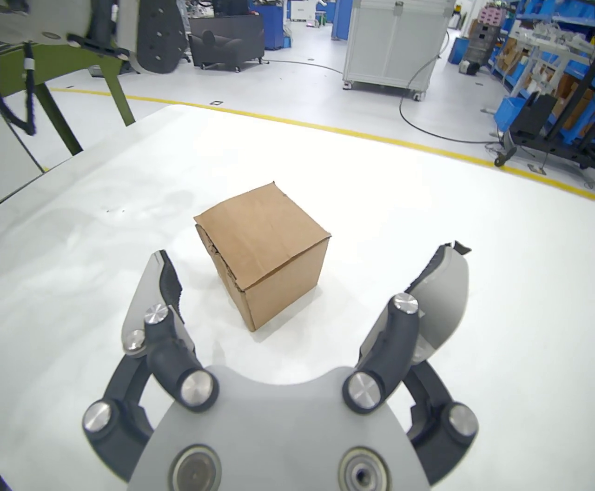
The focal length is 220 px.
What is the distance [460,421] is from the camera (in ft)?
0.20

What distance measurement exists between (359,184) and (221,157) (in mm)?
240

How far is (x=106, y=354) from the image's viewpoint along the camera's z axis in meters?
0.20

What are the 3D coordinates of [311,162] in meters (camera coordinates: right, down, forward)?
(0.039, -0.129, 0.385)

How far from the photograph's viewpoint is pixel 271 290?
0.17 meters

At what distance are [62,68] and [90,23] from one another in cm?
35.9

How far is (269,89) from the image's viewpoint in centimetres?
275.4

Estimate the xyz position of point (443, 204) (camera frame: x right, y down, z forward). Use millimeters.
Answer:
(229, -48, 321)

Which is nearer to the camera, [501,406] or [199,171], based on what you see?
[501,406]

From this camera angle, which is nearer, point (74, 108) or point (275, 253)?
point (275, 253)

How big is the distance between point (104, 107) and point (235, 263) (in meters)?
3.22

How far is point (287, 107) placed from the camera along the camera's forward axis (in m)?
2.38

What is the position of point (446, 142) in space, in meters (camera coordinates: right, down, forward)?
(1.388, -0.834, 1.886)

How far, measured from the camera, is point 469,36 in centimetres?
391.2

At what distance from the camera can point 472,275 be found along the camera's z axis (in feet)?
0.81

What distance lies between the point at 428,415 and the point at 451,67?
6.14m

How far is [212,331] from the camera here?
0.21m

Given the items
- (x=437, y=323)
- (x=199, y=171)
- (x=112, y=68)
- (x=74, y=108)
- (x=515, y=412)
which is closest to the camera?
(x=437, y=323)

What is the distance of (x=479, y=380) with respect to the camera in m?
0.18

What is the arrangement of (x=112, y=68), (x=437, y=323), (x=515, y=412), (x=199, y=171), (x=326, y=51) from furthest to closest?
(x=326, y=51) > (x=112, y=68) > (x=199, y=171) > (x=515, y=412) > (x=437, y=323)

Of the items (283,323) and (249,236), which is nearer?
(249,236)

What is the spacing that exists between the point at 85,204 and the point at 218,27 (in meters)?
3.99

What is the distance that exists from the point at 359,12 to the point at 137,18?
10.716ft
